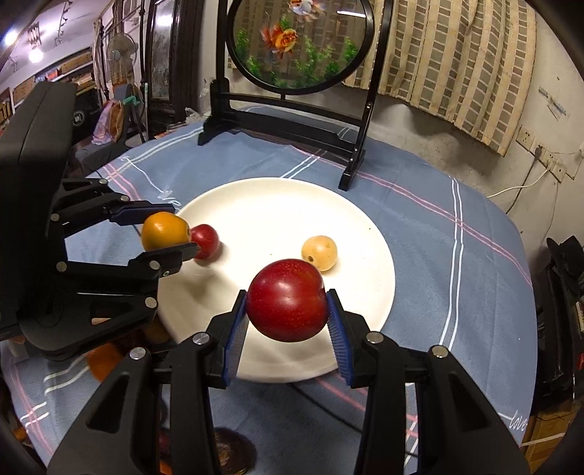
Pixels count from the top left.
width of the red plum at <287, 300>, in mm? I'd put it at 38 millimeters.
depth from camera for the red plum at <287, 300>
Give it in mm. Somewhere near 92 millimeters.
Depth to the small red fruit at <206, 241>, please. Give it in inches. The small red fruit at <206, 241> sits about 8.6 inches away.
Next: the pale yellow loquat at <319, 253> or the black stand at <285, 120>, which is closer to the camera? That would be the pale yellow loquat.
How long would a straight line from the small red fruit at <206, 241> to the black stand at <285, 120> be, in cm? I get 32.4 centimeters.
